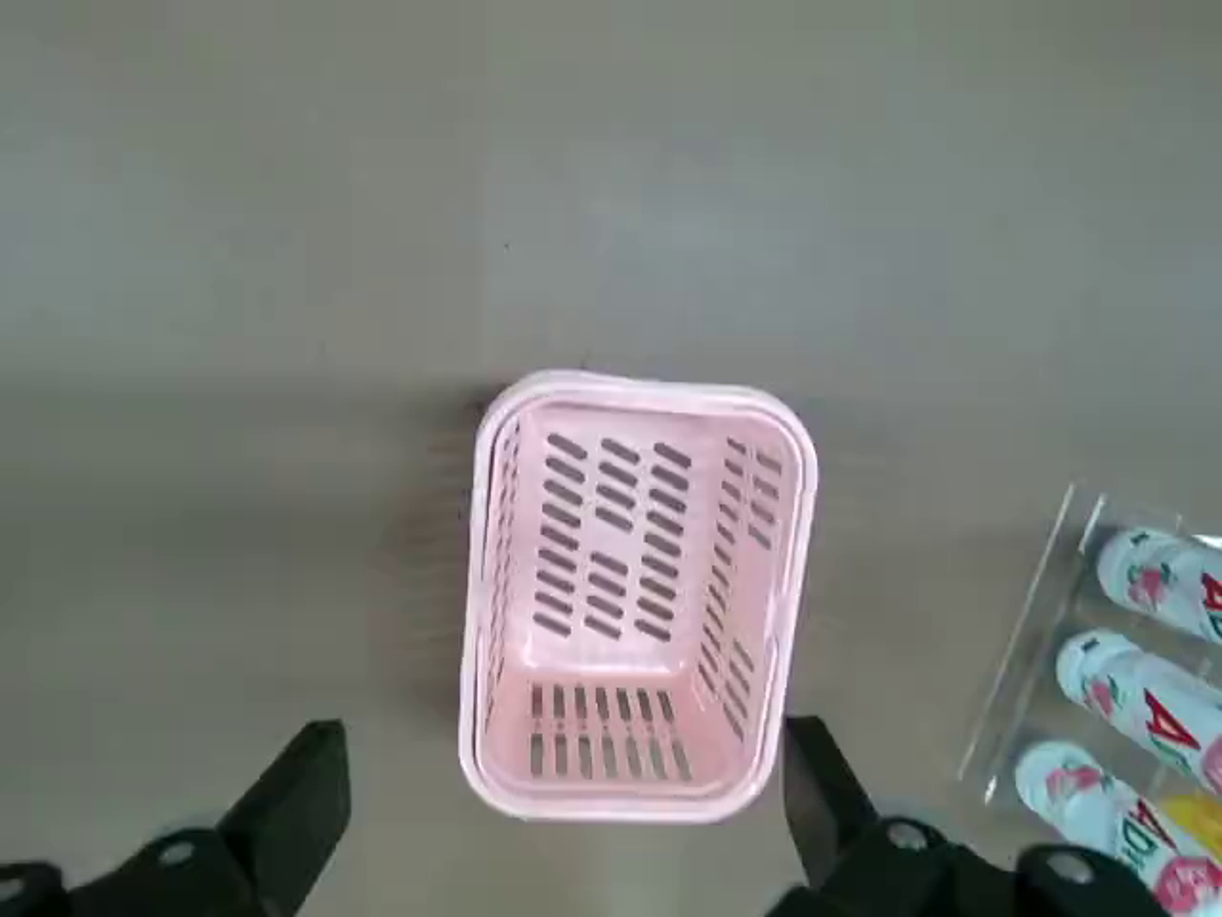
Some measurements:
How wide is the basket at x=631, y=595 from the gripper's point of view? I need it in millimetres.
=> 198
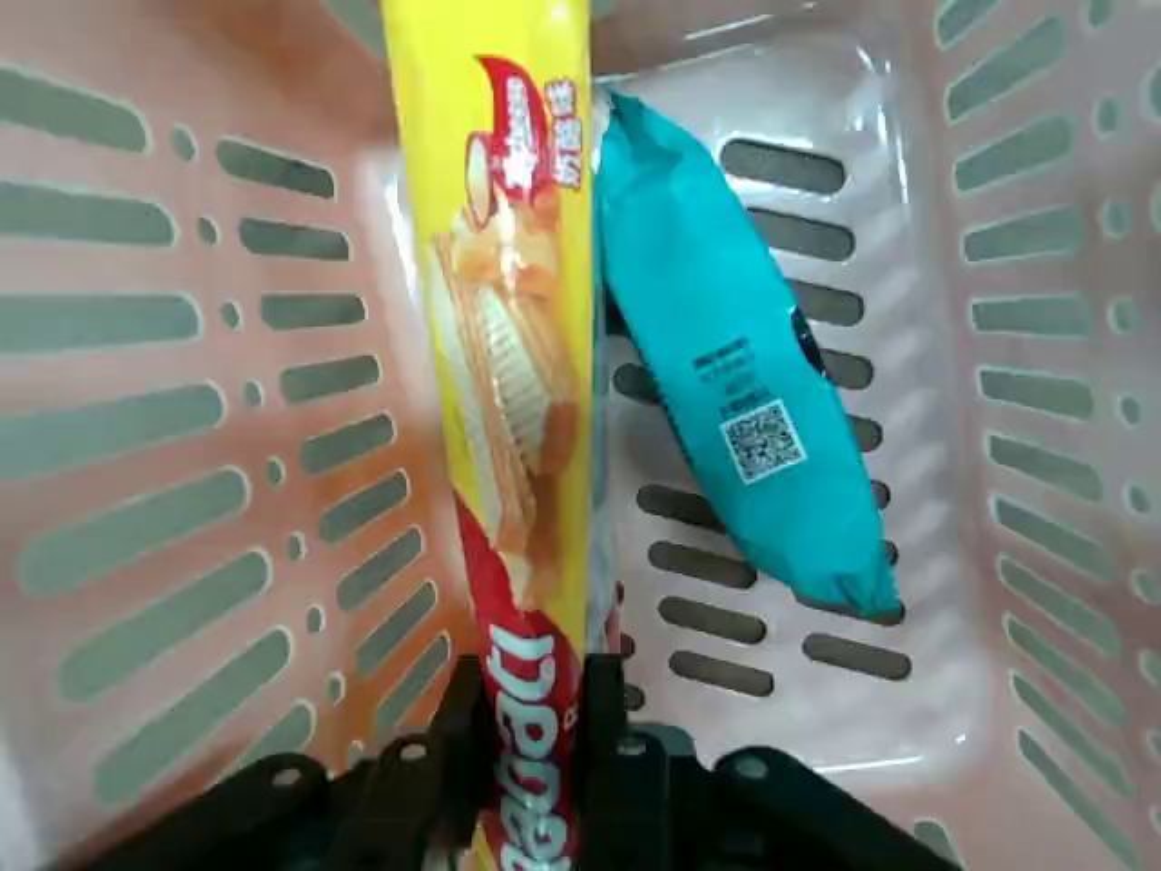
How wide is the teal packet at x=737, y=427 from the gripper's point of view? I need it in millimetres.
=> 35
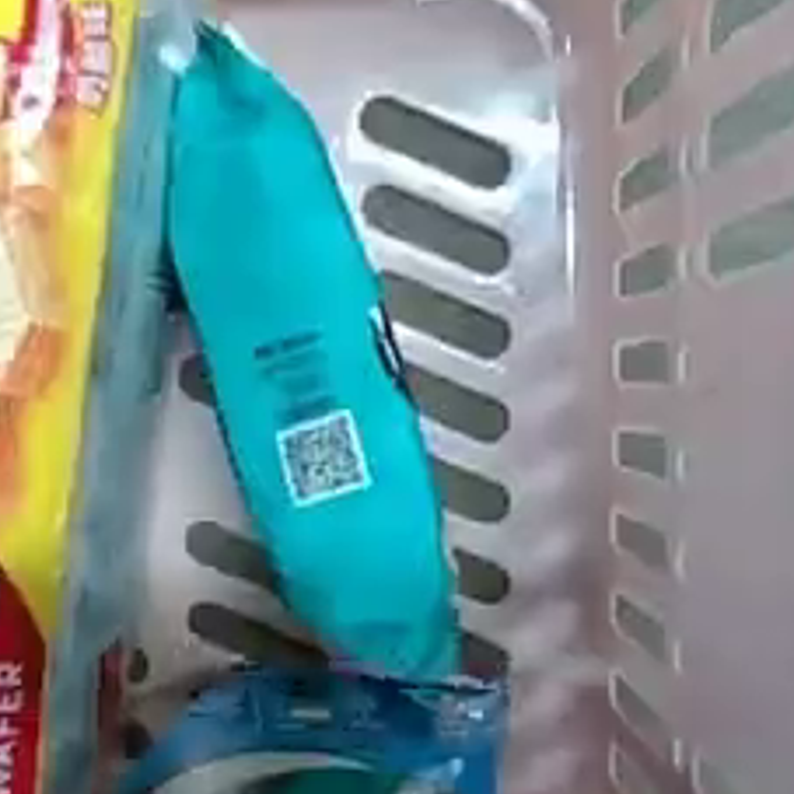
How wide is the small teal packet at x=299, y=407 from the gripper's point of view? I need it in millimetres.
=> 36
